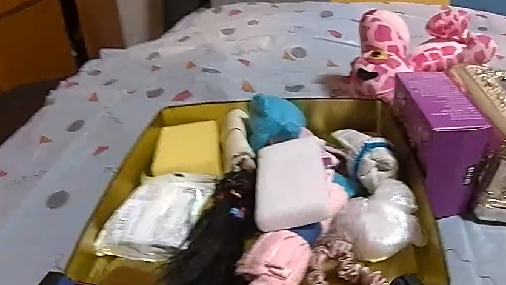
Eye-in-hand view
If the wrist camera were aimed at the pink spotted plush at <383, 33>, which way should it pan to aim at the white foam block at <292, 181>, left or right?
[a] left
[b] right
[a] left
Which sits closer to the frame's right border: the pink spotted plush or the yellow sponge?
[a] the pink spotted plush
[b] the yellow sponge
[a] the pink spotted plush
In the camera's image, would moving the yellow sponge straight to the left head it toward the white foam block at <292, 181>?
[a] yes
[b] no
[b] no
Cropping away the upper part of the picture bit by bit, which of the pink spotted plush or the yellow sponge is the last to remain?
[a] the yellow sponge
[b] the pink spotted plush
[a] the yellow sponge
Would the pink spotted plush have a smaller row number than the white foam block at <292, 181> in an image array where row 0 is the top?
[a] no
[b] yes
[b] yes
